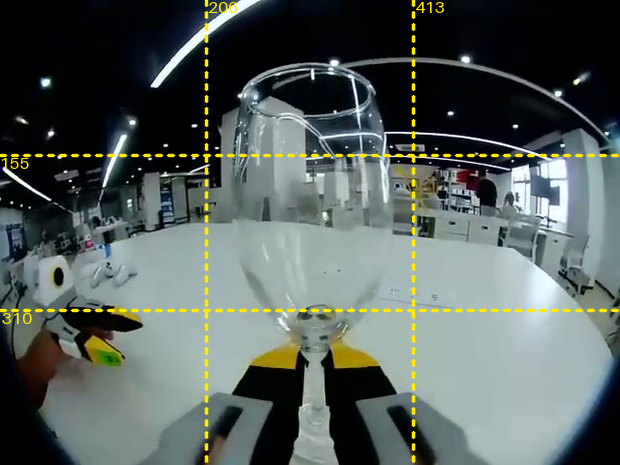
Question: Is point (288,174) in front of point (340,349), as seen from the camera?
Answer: yes

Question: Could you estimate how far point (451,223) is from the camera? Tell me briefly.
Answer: Estimated at 183.1 cm.

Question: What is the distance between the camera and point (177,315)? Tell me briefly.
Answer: It's about 31.1 cm away.

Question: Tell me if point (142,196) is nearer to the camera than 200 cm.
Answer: no

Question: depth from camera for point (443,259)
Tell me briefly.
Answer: I'd say 55.7 cm.

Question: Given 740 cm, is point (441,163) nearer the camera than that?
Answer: yes

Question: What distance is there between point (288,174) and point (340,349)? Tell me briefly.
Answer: Around 8.5 cm.

